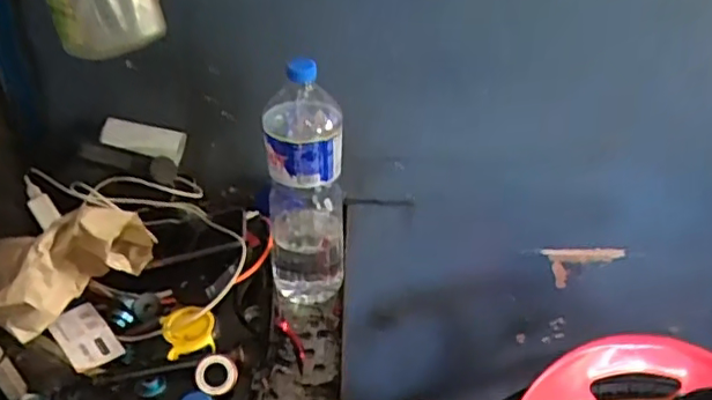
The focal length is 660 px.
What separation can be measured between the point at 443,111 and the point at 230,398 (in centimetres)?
42.5

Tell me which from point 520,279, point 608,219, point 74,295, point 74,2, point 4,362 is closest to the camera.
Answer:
point 74,2

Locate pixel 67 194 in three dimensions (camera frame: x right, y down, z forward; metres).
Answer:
(-0.352, -0.006, 0.805)

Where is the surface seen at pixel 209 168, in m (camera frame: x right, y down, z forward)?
(-0.215, -0.047, 0.970)

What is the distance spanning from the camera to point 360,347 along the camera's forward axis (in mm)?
1131

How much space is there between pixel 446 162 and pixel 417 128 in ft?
0.337

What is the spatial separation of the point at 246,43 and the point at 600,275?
0.664 m

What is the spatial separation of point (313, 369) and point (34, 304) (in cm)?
29.4

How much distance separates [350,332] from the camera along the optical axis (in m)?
1.117

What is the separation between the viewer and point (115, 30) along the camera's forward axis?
0.403 meters

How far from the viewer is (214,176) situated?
3.212ft

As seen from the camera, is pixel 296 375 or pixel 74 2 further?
pixel 296 375

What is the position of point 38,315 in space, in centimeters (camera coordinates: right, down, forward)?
(-31.2, 11.3, 64.7)

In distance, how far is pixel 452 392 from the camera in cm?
121.1

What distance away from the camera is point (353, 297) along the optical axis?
109.1 cm

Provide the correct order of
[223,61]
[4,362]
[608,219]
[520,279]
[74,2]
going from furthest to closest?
[520,279]
[608,219]
[223,61]
[4,362]
[74,2]

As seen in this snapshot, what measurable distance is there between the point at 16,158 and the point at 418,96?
0.480 metres

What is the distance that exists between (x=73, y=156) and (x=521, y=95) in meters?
0.541

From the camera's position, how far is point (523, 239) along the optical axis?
1102 millimetres

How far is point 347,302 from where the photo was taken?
109.9cm

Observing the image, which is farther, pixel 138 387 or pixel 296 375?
pixel 296 375

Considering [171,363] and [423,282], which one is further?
[423,282]

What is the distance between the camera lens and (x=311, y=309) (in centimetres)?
81.6
